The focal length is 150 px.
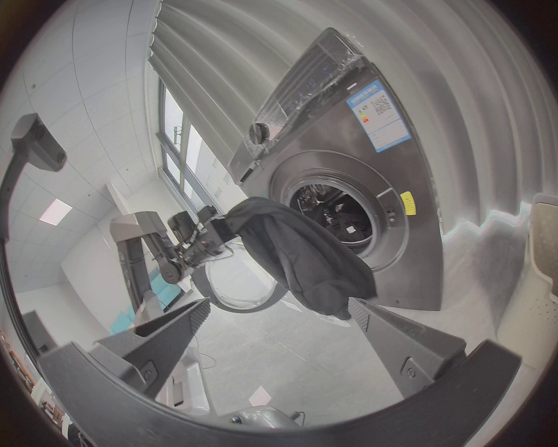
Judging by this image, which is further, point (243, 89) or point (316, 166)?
point (243, 89)

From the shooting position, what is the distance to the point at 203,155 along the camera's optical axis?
194.2cm

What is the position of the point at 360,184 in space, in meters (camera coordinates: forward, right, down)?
(0.303, 0.178, -0.087)

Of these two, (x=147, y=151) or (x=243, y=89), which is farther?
(x=147, y=151)

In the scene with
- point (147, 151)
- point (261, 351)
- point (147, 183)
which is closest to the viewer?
point (261, 351)

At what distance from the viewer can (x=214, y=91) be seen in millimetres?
774

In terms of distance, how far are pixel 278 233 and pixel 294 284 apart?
9.2 centimetres

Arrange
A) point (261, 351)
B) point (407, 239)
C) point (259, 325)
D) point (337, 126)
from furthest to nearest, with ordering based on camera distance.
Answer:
point (259, 325) → point (261, 351) → point (407, 239) → point (337, 126)

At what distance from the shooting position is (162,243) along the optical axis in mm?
262

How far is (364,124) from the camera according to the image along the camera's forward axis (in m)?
0.212

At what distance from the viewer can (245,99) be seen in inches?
28.95

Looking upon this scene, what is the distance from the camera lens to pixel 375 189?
0.931 ft

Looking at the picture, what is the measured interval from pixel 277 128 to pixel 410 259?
46.9cm

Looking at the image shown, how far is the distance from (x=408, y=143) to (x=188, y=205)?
3.976 meters

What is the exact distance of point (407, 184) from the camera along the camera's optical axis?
22.6 centimetres

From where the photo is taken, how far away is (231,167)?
22.39 inches

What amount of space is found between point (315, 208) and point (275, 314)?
71.4 cm

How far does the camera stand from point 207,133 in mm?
1072

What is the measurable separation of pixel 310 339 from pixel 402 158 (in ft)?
2.537

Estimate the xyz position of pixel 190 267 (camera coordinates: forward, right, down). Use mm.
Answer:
(290, -192, 96)

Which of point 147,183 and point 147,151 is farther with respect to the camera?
point 147,183

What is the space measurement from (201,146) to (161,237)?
6.863 feet

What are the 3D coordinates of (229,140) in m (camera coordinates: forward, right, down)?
(1.011, -0.374, -0.618)
